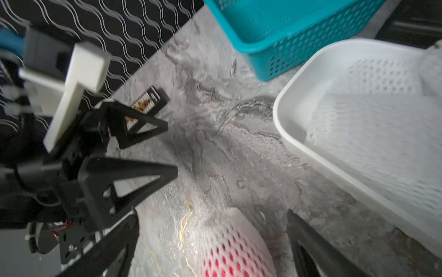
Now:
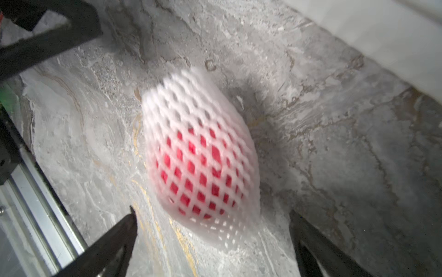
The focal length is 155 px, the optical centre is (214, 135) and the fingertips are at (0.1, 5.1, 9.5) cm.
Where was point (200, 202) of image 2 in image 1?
out of view
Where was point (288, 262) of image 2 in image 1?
out of view
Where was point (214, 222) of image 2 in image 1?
out of view
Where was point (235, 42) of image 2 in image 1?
[258, 170]
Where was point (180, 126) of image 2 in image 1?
[225, 254]
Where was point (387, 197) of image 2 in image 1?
out of view
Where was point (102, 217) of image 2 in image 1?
out of view
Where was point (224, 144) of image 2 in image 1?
[252, 269]
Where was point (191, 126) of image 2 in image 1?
[231, 255]
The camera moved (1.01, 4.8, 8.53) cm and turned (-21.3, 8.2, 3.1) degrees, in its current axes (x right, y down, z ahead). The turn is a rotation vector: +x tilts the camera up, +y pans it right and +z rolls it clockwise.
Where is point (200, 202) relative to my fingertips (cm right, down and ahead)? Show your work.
In image 1: out of view, so can't triangulate
Estimated depth ~ 9.5 cm
Right of the camera ~ -0.9 cm
Down from the camera ~ 3.8 cm
Offset = (right, down, depth) - fingertips = (-0.9, 3.8, 9.5) - (0.1, 5.1, 9.5) = (-1.0, -1.3, 0.0) cm
Between the fingers? maybe
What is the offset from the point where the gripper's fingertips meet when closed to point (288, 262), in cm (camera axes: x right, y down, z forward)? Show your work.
In image 1: out of view, so can't triangulate
Estimated depth ~ 14.0 cm
Right of the camera ~ 6.7 cm
Down from the camera ~ 10.7 cm
Offset = (right, down, depth) - fingertips = (6.7, 10.7, 14.0) - (0.1, 5.1, 9.5) = (6.6, 5.6, 4.5) cm
Between the fingers? no
